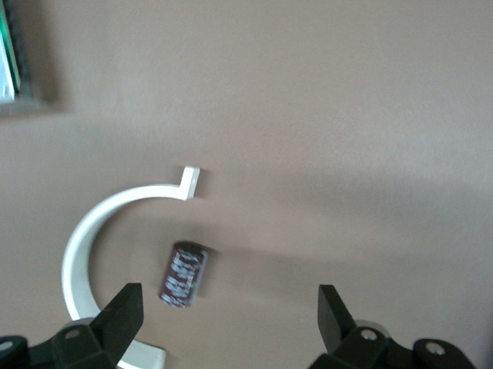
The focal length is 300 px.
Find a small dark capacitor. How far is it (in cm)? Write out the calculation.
Pixel: (183, 274)
Opposite edges: (173, 306), (193, 243)
Size in pixels = √((193 - 173)² + (306 - 243)²) = 66 px
Actual size ≈ 5.3 cm
Depth = focal length × actual size / size in pixels = 300 × 5.3 / 66 = 24.1 cm
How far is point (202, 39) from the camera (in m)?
0.239
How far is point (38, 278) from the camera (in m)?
0.269
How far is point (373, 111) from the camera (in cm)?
24.3
